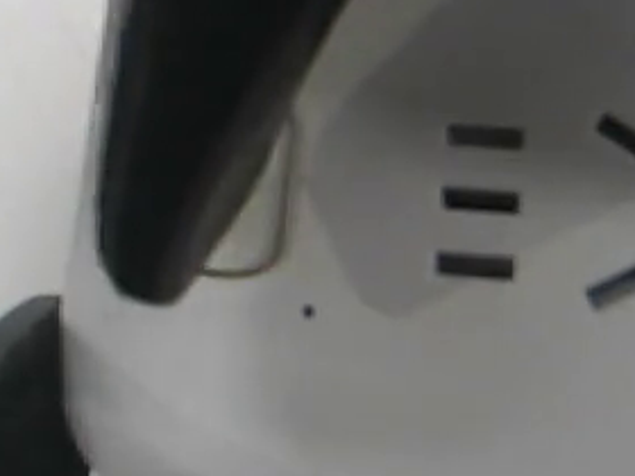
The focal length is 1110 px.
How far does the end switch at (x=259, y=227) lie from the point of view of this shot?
Approximately 10.9 cm.
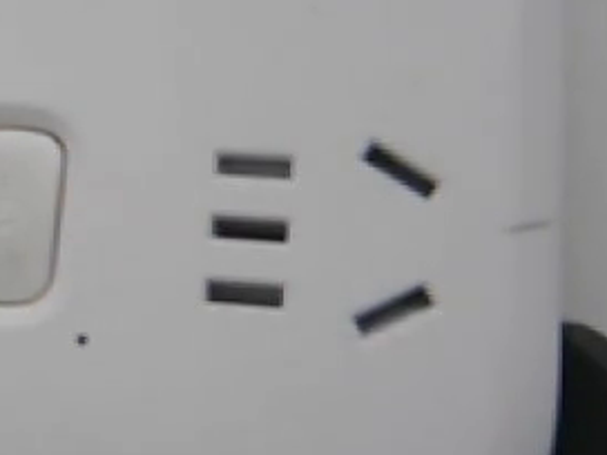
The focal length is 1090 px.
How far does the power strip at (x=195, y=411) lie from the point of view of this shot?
Approximately 10.3 cm.
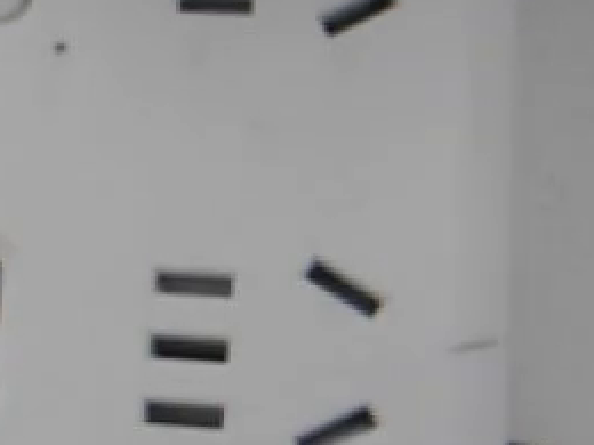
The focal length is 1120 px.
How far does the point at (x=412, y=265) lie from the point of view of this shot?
Approximately 10.9 cm.
